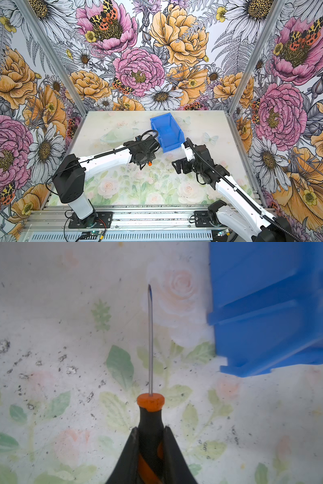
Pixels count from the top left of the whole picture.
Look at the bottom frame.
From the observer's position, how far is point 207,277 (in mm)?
190

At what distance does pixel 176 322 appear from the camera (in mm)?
182

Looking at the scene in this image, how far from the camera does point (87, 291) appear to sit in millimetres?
150

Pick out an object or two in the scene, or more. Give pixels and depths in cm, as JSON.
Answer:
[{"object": "bin", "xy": [277, 304], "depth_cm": 10.6}]

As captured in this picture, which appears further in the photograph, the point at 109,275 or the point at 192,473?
the point at 192,473

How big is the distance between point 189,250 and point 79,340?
7.03 inches

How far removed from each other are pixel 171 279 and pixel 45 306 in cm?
15.2

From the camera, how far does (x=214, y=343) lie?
201mm

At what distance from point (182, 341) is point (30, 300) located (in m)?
0.179

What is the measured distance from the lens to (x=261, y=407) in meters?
0.235

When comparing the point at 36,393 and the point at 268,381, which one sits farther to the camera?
the point at 268,381

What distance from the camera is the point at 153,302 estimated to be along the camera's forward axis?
0.564 ft

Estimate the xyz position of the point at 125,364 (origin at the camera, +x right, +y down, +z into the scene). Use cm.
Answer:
(-4.5, 0.1, 16.8)

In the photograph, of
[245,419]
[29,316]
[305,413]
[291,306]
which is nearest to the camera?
[291,306]

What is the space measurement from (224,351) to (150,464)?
15.4 cm

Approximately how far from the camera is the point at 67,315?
0.477ft

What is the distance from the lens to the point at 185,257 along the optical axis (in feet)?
0.589

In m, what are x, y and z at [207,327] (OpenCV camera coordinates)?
(0.065, -0.048, 0.196)
